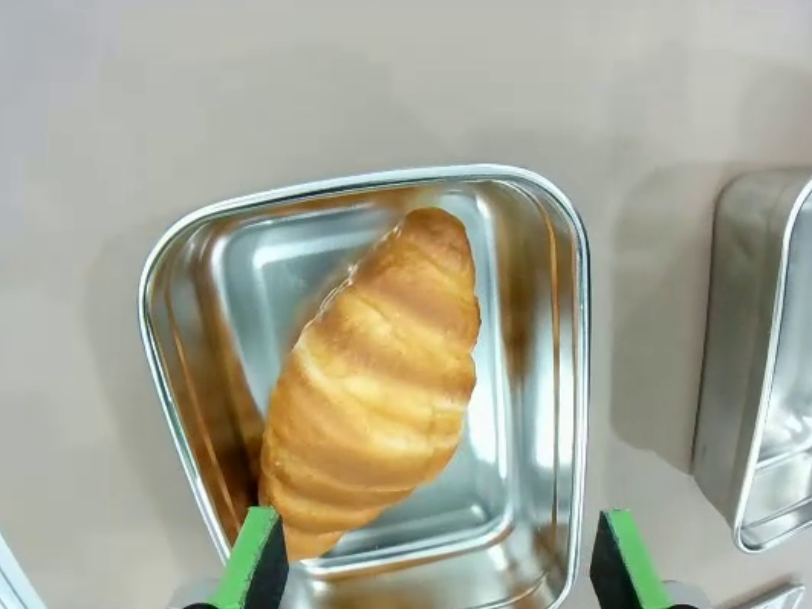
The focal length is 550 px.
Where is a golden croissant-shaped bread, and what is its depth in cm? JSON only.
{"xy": [370, 397], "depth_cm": 17.1}
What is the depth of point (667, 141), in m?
0.203
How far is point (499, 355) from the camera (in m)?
0.220
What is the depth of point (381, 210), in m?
0.186
